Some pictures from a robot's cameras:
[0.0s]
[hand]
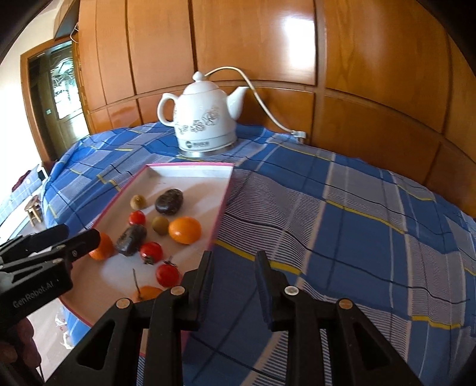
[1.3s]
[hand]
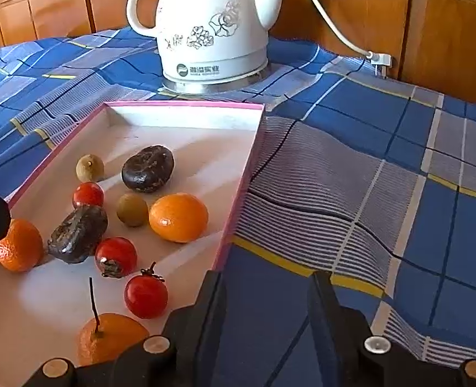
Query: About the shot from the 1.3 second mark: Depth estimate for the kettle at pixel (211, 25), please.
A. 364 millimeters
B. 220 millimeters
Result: A. 364 millimeters
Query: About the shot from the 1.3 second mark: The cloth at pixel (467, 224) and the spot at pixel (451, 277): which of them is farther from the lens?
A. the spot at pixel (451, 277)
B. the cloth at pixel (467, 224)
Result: B. the cloth at pixel (467, 224)
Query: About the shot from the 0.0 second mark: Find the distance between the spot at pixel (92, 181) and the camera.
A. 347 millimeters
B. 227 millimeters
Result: A. 347 millimeters
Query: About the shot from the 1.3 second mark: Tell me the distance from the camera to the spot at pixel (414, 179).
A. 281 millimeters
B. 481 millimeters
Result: A. 281 millimeters
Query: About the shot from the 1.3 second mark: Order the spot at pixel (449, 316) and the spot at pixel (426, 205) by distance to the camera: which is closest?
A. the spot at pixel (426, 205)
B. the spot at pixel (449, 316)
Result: B. the spot at pixel (449, 316)
